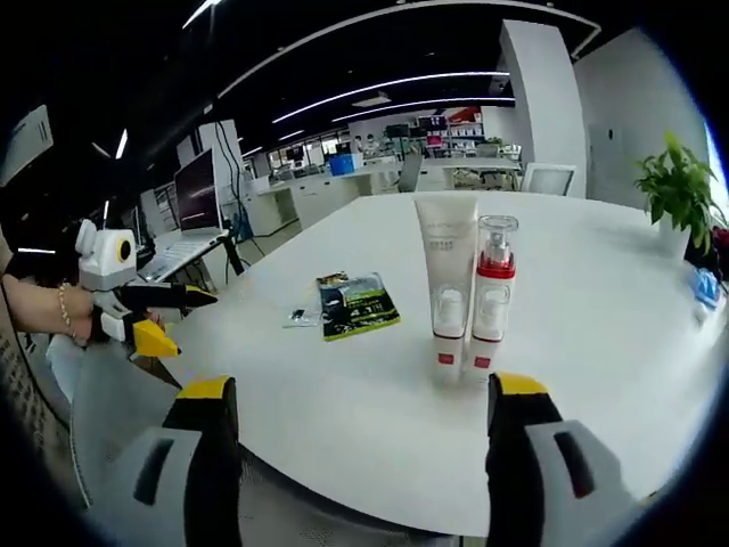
(1) So how far away from us is the tube near 445,279 in this picture? No need to be exact. Don't use digits.
Solution: Twenty-three centimetres.
(2) So how far away from us is the spot at 381,333 in this picture? No need to be exact. Don't use digits.
Solution: Thirty-three centimetres.
(3) So how far away from us is the spot at 482,145 in this picture? No need to be exact. Don't use digits.
Solution: Three hundred thirty-nine centimetres.
(4) So how far away from us is the spot at 485,226 in this picture? No need to be exact. Don't use digits.
Solution: Nineteen centimetres.
